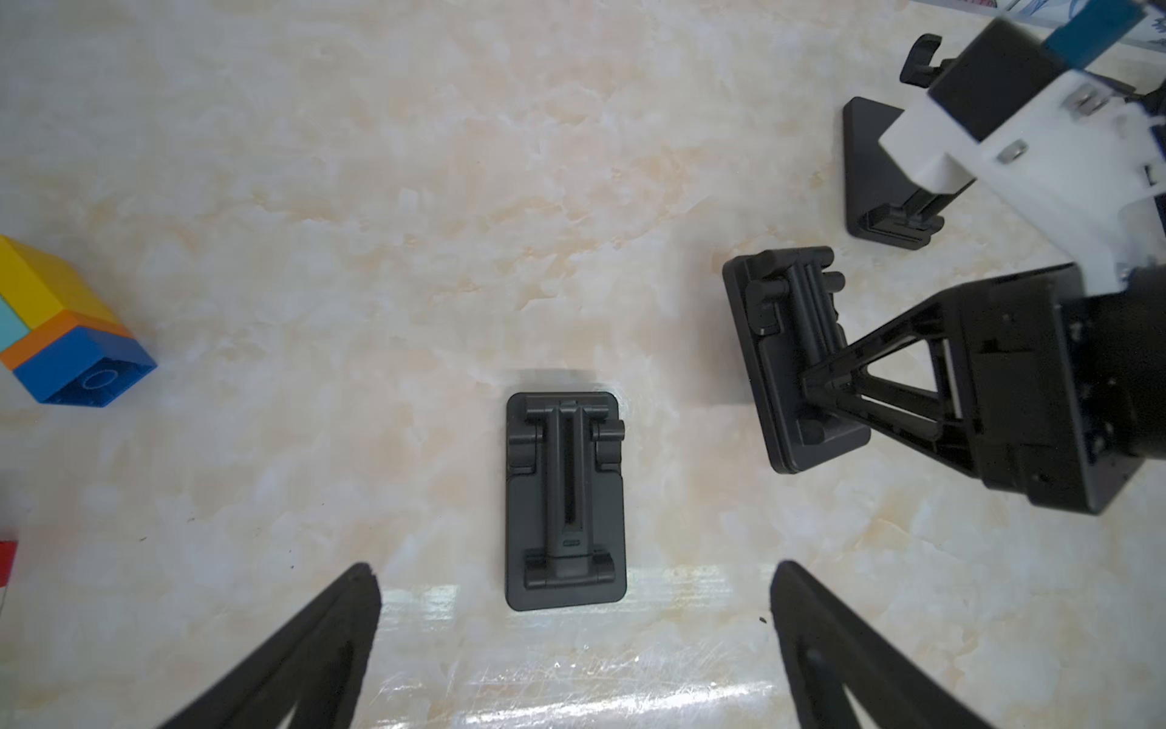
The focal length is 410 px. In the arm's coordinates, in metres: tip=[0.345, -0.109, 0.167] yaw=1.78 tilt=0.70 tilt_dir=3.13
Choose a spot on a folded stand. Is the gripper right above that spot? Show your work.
Folded stand: at (564, 501)
Where the gripper would land: (533, 506)
Error right in the image ≈ 0.016 m
Error up in the image ≈ 0.003 m
Image right, in the arm's axes = (cos(yaw), sin(yaw)) = (cos(1.78), sin(1.78)) = (-0.208, 0.978)
Image up, in the arm's axes = (-sin(yaw), cos(yaw)) = (-0.978, -0.208)
Move = error right * image right + error up * image up = 0.016 * (-0.208, 0.978) + 0.003 * (-0.978, -0.208) = (-0.006, 0.015) m
Target = tip + move = (0.345, -0.109) + (-0.006, 0.015) = (0.339, -0.094) m
Length of the move = sqrt((-0.006)^2 + 0.015^2) = 0.016 m
Lined up (within 0.02 m)? 0.016 < 0.02, so yes
